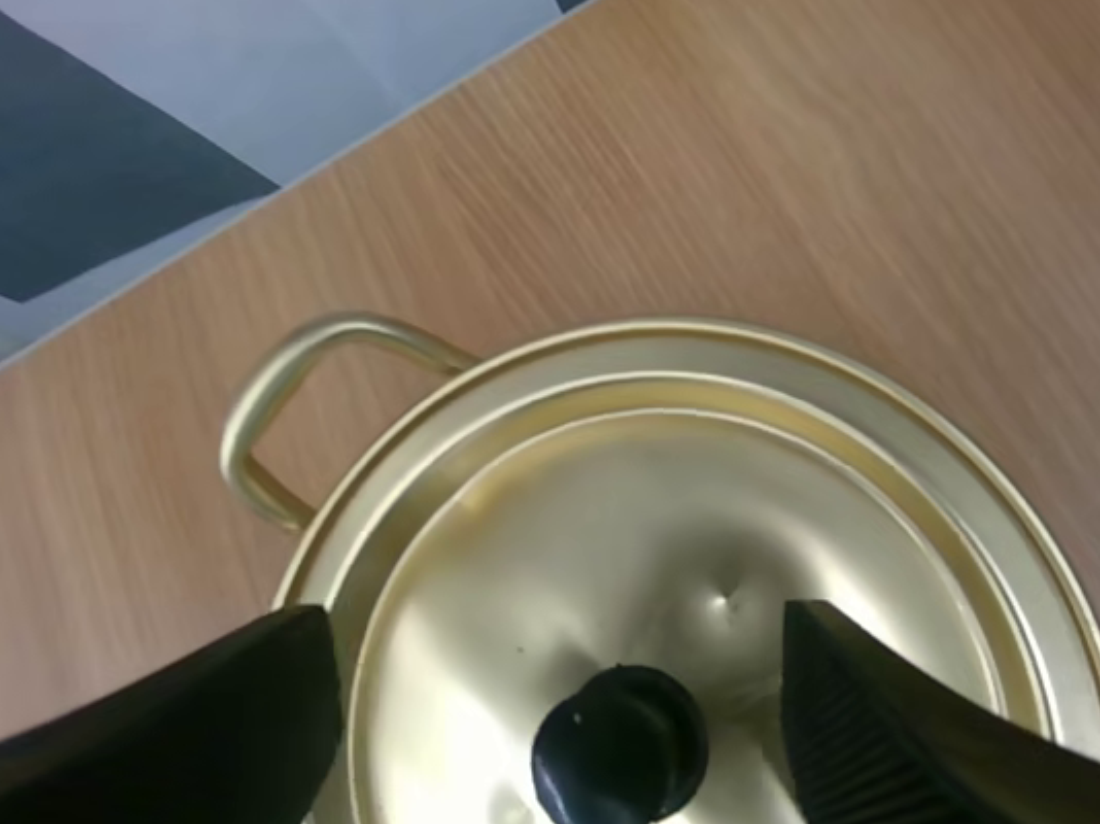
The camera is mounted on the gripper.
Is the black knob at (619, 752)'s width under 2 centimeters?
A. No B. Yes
A
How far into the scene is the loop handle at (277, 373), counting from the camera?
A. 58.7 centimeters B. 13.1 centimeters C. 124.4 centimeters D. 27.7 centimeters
D
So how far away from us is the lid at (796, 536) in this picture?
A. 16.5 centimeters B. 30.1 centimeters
A
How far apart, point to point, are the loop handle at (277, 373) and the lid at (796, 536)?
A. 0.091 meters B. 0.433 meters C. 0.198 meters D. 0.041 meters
C
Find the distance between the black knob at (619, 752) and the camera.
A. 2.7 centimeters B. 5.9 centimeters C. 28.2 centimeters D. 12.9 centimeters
D
